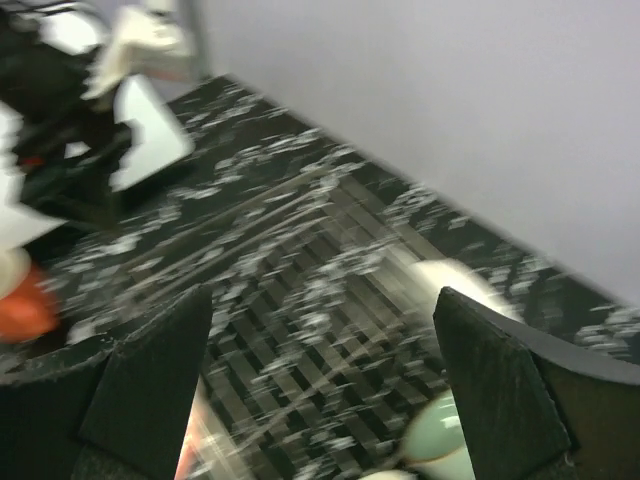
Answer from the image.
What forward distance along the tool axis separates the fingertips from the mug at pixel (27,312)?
12.9 cm
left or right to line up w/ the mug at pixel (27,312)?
left
